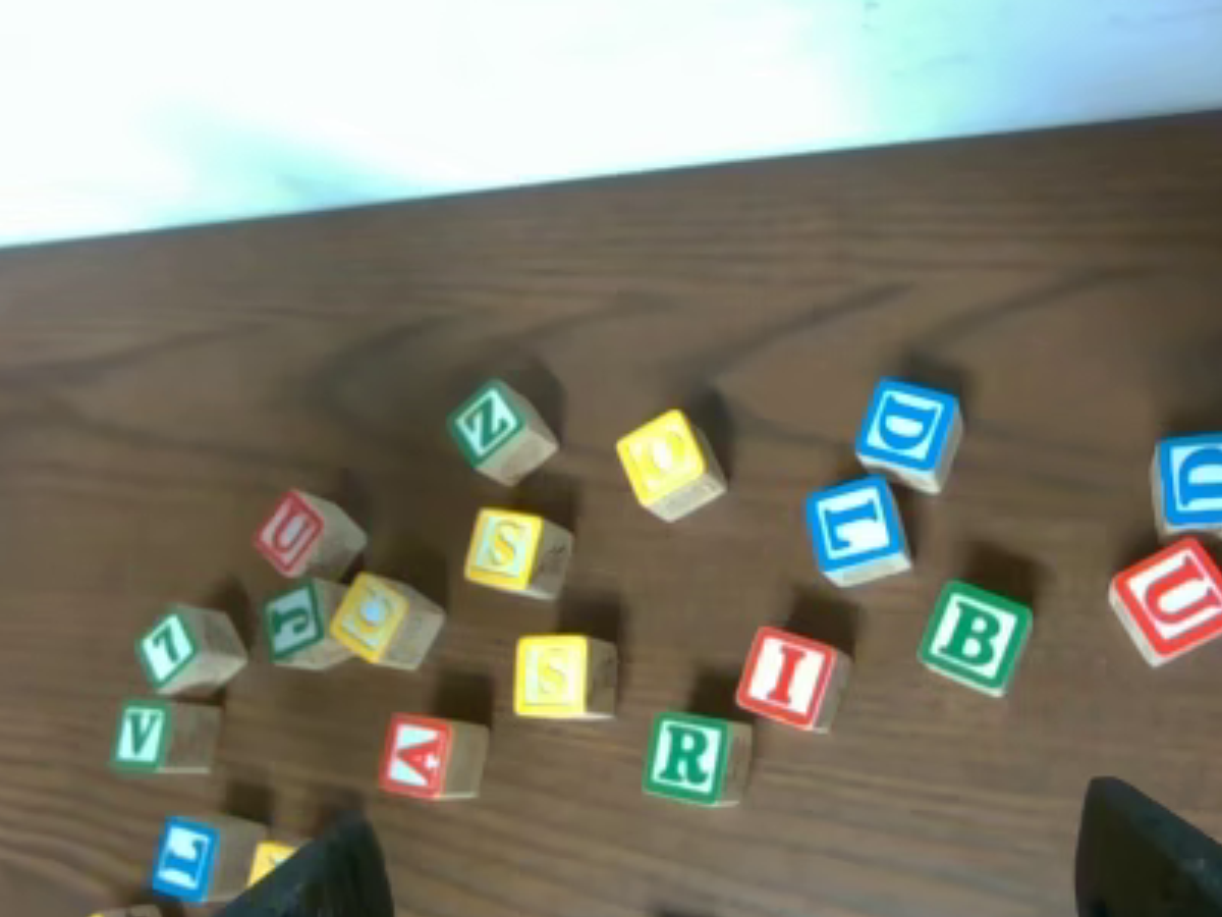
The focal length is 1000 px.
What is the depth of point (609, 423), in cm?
43.4
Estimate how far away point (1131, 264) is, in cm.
37.6
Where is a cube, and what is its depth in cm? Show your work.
Location: (670, 466)
Edges: (646, 427), (693, 509)
Span in the image = sqrt((693 - 646)^2 + (509 - 427)^2) = 95 px
True span ≈ 3.8 cm
Distance from the camera = focal length * true span / span in the image = 1000 * 3.8 / 95 = 40.0 cm
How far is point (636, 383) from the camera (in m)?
0.435
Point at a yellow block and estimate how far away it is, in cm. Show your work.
Location: (502, 560)
Edges: (495, 584), (512, 513)
Span in the image = sqrt((512 - 495)^2 + (584 - 513)^2) = 73 px
True span ≈ 3.0 cm
Distance from the camera = focal length * true span / span in the image = 1000 * 3.0 / 73 = 41.1 cm
